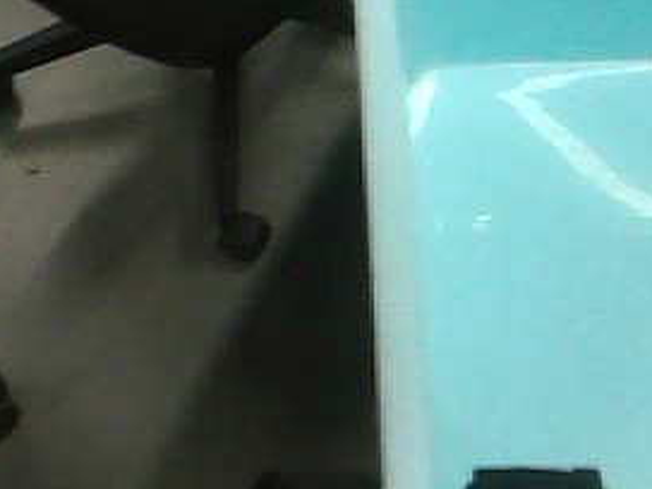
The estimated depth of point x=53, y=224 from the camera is 1.50m.
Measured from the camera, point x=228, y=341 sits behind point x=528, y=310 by 1.15m.
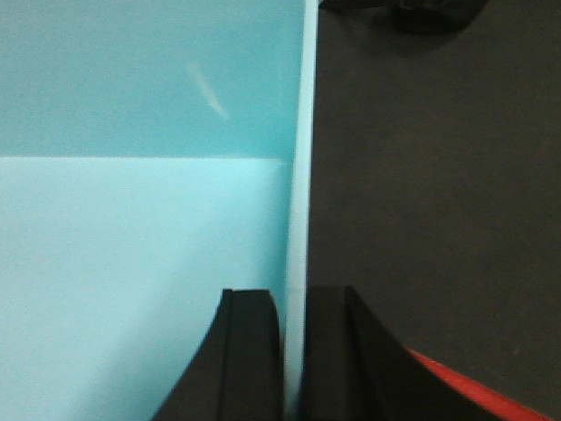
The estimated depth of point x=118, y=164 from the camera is 0.25m.
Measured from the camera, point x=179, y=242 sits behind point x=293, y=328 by 0.13m.
